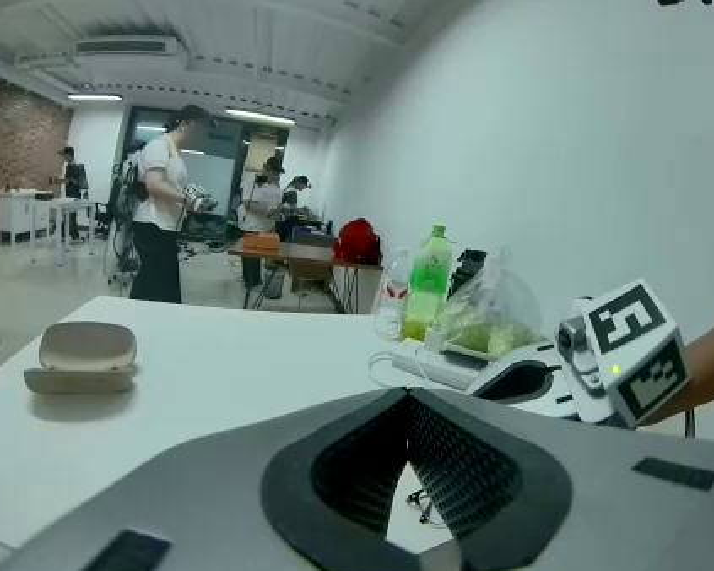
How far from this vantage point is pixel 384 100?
2.060m

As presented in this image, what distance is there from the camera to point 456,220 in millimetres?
1061

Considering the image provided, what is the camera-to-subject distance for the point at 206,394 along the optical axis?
0.357 metres

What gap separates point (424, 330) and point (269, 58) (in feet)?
12.391

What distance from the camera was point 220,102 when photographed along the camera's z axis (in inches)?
149.31

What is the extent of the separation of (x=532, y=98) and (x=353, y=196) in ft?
6.477

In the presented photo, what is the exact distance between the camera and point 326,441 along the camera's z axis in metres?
0.067

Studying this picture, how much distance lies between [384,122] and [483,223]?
162.0 cm

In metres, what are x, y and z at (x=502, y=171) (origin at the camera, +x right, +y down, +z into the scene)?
(0.538, -0.433, 0.816)

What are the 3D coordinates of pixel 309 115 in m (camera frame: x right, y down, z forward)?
(-0.951, -3.036, 4.158)

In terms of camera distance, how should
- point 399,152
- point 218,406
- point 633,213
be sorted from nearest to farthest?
point 218,406
point 633,213
point 399,152

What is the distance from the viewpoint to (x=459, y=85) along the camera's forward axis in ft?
3.444

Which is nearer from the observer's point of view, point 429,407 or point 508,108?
point 429,407

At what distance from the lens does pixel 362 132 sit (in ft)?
8.242

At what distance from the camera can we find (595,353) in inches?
5.24

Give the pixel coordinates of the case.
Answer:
(86, 352)

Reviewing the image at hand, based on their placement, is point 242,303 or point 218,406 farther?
point 242,303

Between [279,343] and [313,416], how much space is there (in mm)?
492
